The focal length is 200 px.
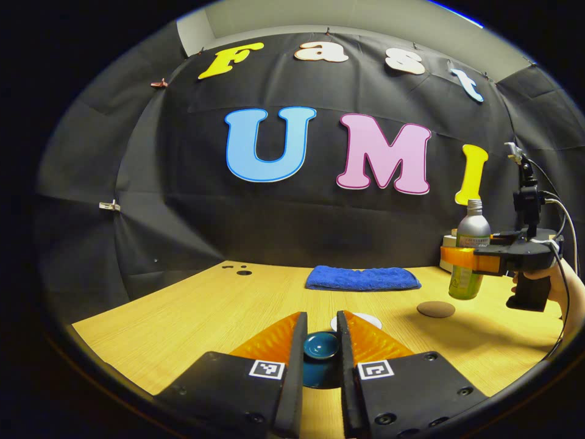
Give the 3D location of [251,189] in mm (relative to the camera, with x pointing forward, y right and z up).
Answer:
(664, -147, 119)

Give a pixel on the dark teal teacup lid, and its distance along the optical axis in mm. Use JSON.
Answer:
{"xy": [321, 346], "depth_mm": 107}

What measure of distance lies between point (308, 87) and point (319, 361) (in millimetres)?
845

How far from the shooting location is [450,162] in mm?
557

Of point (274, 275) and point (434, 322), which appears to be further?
point (274, 275)

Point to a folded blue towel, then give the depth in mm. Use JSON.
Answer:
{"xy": [362, 278], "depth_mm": 541}

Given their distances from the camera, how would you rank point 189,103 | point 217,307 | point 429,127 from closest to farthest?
point 217,307 → point 429,127 → point 189,103

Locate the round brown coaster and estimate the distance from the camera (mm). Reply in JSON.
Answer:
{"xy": [436, 309], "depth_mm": 304}

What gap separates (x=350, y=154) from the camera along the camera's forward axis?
613mm

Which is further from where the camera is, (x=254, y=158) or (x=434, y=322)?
(x=254, y=158)

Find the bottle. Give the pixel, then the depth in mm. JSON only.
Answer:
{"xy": [470, 244], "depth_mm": 193}

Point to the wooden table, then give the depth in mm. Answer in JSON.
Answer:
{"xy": [189, 317], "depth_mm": 299}

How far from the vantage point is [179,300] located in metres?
0.36

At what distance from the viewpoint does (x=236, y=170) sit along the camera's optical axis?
0.65 metres

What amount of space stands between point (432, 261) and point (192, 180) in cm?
104.6

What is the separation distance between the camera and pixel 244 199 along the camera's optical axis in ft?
2.22

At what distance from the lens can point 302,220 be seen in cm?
67.5

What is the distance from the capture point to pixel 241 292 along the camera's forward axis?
1.527 ft

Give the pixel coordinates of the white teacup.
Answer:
(370, 319)

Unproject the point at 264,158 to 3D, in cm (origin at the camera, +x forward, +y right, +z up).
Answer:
(63.5, -10.1, 23.6)

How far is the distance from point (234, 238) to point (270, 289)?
0.29m

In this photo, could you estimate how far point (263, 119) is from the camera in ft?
2.00

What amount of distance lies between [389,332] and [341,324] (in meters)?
0.26
